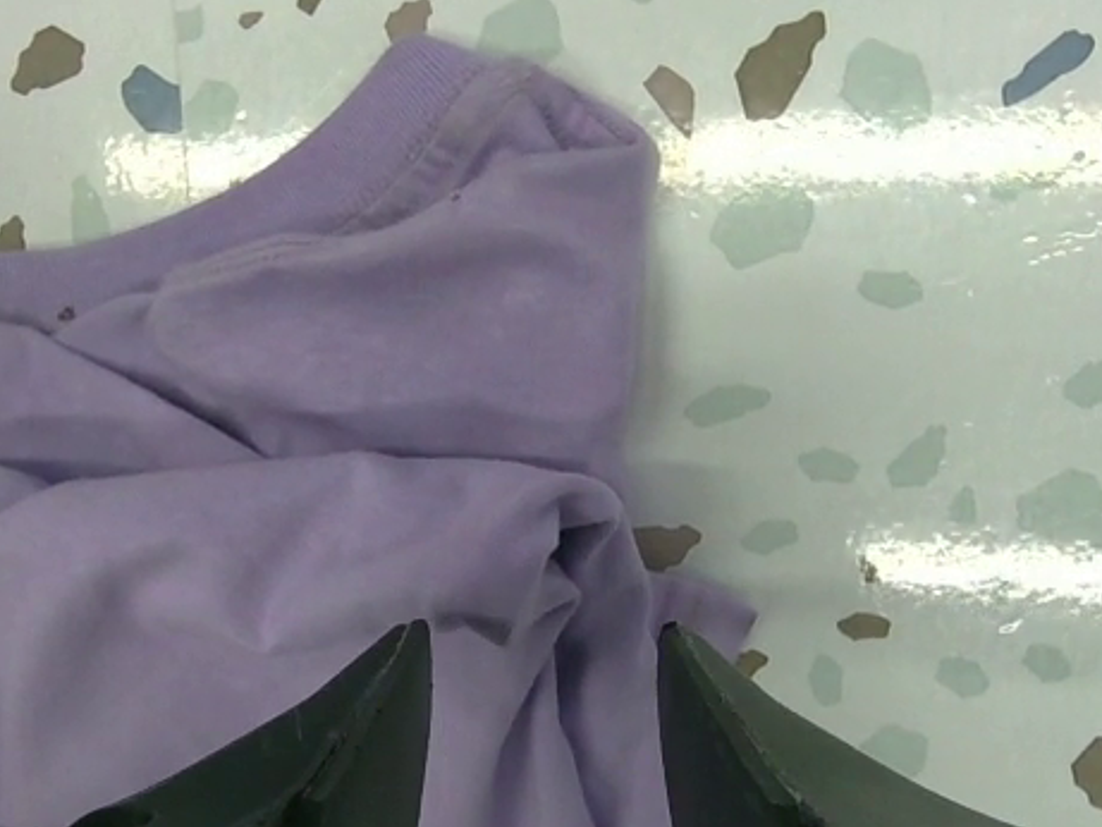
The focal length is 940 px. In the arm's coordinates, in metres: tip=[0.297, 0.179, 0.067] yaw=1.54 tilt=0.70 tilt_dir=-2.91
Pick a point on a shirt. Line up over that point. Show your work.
Shirt: at (245, 498)
Where the gripper would land: (571, 606)
Error right in the image ≈ -0.060 m
Error up in the image ≈ 0.020 m
Image right, in the arm's axes = (cos(yaw), sin(yaw)) = (cos(1.54), sin(1.54)) = (0.031, 1.000)
Image up, in the arm's axes = (-sin(yaw), cos(yaw)) = (-1.000, 0.031)
Move = error right × image right + error up × image up = -0.060 × (0.031, 1.000) + 0.020 × (-1.000, 0.031) = (-0.022, -0.059) m
Goal = tip + move = (0.297, 0.179) + (-0.022, -0.059) = (0.275, 0.120) m
Distance to move = √((-0.022)² + (-0.059)²) = 0.063 m
Lined up before the move (within 0.02 m)? 0.063 ≥ 0.02, so no
